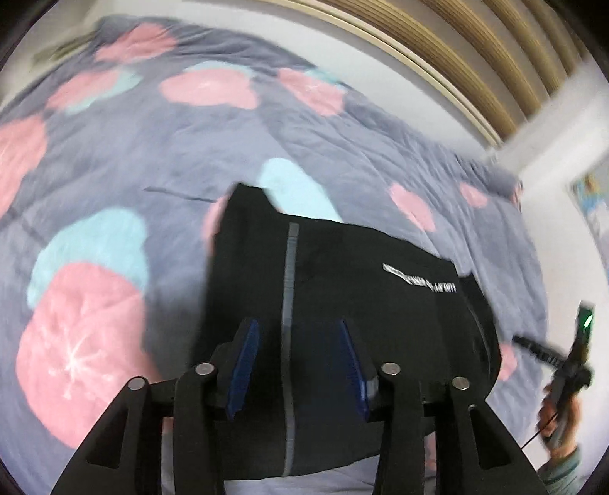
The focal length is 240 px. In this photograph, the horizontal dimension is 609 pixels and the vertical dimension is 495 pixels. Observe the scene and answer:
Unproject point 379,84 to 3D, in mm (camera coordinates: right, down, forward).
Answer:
(259, -565, 651)

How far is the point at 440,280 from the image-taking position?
12.12 inches

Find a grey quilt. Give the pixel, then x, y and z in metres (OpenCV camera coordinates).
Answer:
(112, 159), at (-0.281, -0.135, 0.249)

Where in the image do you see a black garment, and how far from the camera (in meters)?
(344, 306), 0.230 meters

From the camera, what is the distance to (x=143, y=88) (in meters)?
0.33

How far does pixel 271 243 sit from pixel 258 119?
317mm

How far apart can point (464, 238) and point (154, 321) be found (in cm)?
73.7

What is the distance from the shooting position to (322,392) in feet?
0.59

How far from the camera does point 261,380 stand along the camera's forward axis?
166mm

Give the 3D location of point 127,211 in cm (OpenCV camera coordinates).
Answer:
(-21.8, -4.7, 23.3)

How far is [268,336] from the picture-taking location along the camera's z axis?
0.19 m

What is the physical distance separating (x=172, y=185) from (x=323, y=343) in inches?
10.63

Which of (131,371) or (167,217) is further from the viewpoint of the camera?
(167,217)

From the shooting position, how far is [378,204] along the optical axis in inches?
18.12

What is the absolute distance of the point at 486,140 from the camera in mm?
733

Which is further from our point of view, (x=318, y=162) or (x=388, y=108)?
(x=388, y=108)

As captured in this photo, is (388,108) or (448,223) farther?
(388,108)

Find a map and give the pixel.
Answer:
(595, 205)

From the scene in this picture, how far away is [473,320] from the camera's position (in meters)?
0.32

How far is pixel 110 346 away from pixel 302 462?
0.21m
